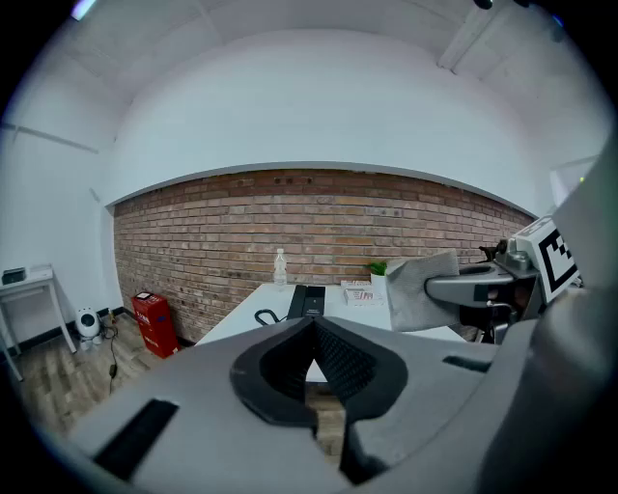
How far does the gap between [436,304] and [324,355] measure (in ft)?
0.52

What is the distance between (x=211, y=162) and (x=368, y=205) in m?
0.96

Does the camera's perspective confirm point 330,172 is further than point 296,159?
Yes

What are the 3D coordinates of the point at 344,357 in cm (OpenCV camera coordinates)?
(1.8, 6.1, 6.7)

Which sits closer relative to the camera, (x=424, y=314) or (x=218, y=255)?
(x=424, y=314)

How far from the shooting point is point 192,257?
0.90 metres

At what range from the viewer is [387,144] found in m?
0.64

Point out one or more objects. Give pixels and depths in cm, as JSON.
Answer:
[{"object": "telephone", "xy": [307, 302], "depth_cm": 49.9}, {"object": "cloth", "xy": [422, 288], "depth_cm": 15.6}]

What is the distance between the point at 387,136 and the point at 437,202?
560 millimetres

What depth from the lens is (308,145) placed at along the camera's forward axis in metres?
0.67

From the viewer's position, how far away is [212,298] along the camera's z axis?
2.981ft

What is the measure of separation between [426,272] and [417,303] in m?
0.04

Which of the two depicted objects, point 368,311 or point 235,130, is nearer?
point 368,311

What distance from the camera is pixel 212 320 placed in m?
0.93

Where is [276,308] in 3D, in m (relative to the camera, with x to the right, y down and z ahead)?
(-0.141, 0.261, 0.574)

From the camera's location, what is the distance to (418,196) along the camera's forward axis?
0.79 metres

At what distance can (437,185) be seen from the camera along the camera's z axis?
776 millimetres

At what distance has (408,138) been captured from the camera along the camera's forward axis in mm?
615
